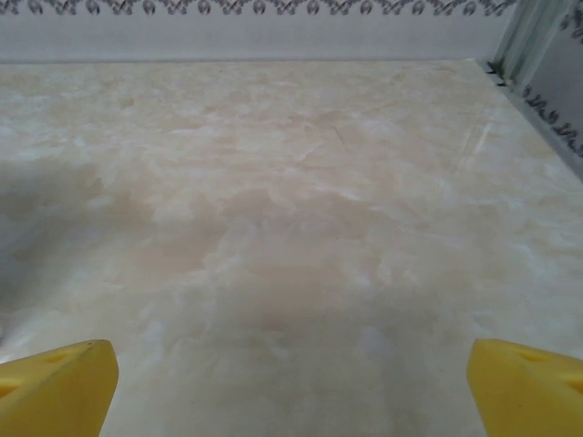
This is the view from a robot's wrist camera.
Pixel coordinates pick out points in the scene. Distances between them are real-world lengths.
Q: How much distance lies between point (265, 314) and point (211, 251), point to point? No need to be exact.
A: 5cm
Q: When you look at this photo, can you tell me which of the two, point (98, 225) or point (265, 314), is positioned farther away from the camera that took it?
A: point (98, 225)
Q: At what distance from the camera does point (358, 243) appear? No need to be exact.
A: 23cm
Q: camera to point (178, 369) distance pls
No need to be exact.
A: 17cm
Q: Say which is more distant from the camera: point (211, 251) or point (394, 184).
A: point (394, 184)
Q: depth of point (67, 187)
No need to be exact.
A: 26cm
Q: What's the straight distance from point (394, 184) over to point (178, 369)? No need to be exact.
A: 19cm
